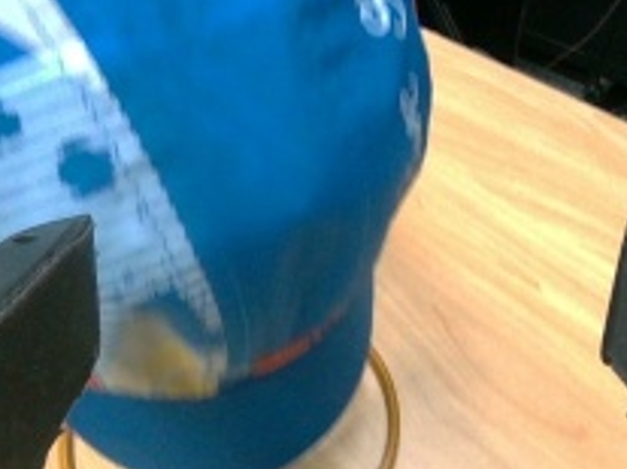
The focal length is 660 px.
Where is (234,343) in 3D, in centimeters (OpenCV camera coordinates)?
(-1.9, 2.6, 15.7)

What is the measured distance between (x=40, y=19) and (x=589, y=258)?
0.35 metres

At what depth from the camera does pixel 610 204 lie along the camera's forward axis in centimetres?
43.7

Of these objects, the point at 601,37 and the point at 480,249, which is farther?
the point at 601,37

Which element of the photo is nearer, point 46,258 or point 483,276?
point 46,258

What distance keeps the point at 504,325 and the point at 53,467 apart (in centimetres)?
23.7

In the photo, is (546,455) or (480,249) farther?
(480,249)

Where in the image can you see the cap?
(177, 92)

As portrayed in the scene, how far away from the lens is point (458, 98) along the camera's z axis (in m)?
0.55

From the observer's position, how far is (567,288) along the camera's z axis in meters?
0.38

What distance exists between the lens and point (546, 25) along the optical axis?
1.58 m

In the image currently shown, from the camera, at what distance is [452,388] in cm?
32.9

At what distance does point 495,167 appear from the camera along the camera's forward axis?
470 mm

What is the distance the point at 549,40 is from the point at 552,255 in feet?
4.46

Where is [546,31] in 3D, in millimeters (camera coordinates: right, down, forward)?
(558, -487, 1590)

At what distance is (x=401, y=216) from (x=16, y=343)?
1.222 ft

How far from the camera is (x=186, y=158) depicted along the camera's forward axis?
13.6 centimetres

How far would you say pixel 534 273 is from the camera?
389mm
